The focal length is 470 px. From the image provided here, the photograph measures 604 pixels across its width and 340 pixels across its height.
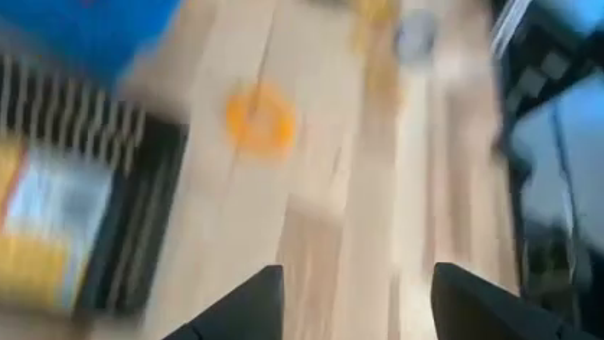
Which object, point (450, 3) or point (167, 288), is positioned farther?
point (450, 3)

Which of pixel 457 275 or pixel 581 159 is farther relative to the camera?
pixel 581 159

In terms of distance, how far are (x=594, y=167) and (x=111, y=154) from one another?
269.5cm

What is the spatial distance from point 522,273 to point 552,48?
43.7 centimetres

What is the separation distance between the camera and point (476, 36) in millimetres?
576

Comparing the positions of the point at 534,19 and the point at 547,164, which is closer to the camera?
the point at 534,19

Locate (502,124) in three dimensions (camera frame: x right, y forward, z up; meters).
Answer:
(0.223, 0.514, 0.050)

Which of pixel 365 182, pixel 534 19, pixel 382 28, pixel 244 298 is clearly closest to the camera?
pixel 244 298

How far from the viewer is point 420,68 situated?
0.481 m

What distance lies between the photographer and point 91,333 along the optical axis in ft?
0.745

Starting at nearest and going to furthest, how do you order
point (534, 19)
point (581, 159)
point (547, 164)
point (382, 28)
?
point (382, 28) < point (534, 19) < point (547, 164) < point (581, 159)

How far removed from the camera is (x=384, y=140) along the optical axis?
0.403 m

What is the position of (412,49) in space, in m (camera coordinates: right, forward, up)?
(0.116, 0.490, 0.124)

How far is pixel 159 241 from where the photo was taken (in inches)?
9.32

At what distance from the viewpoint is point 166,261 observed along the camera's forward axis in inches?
10.33

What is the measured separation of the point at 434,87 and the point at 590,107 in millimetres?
2711

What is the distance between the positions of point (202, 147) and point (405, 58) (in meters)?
0.258

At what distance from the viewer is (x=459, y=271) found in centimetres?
9.8

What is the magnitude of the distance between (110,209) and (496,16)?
0.566 meters

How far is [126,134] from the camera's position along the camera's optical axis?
244 millimetres

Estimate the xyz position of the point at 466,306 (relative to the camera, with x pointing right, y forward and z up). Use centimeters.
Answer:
(3.1, 8.4, -2.5)

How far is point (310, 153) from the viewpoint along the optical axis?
354 millimetres
